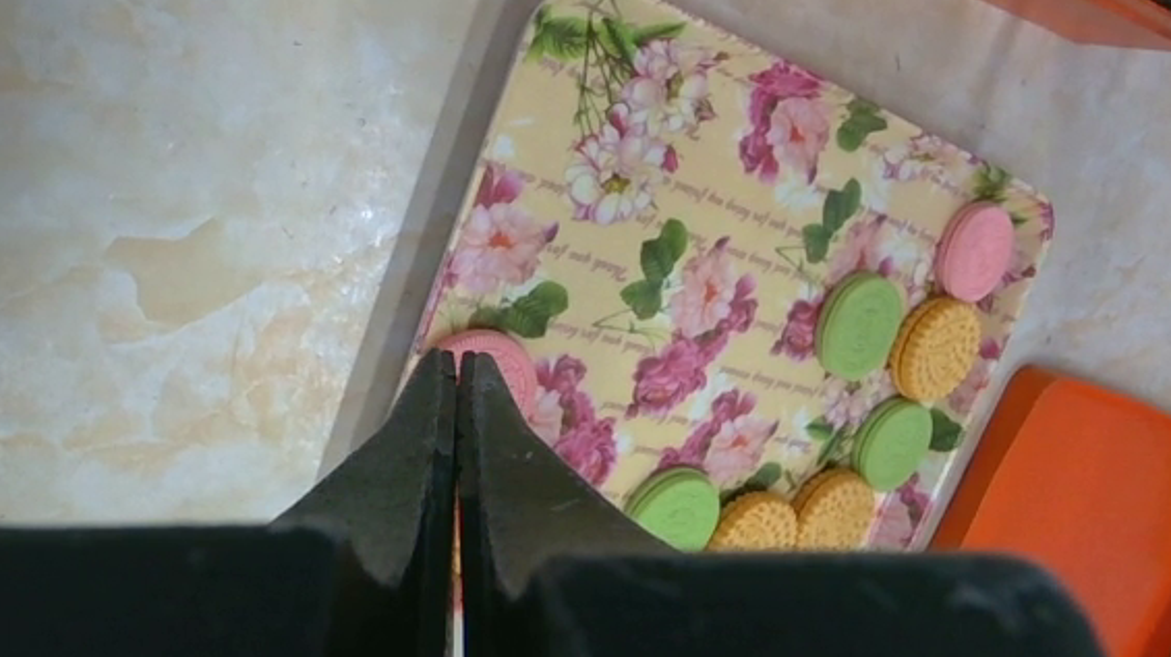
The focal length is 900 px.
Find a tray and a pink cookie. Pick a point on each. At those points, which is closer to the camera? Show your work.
Tray: at (697, 181), depth ≈ 31.4 cm
Pink cookie: at (977, 243), depth ≈ 39.0 cm
Comparison: 31.4 < 39.0
Closer: tray
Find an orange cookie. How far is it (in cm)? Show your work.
Location: (935, 351)
Edge pixels: (916, 400), (957, 298)
Size in pixels = √((957 - 916)² + (400 - 298)²) = 110 px
Real size ≈ 4.8 cm
Distance from the camera = focal length × real size / size in pixels = 900 × 4.8 / 110 = 39.3 cm
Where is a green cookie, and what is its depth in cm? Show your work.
Location: (861, 309)
Edge pixels: (837, 373), (879, 276)
Size in pixels = √((879 - 837)² + (373 - 276)²) = 106 px
Real size ≈ 4.3 cm
Distance from the camera = focal length × real size / size in pixels = 900 × 4.3 / 106 = 36.5 cm
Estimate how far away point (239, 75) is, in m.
0.237
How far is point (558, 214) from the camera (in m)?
0.292
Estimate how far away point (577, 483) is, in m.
0.092
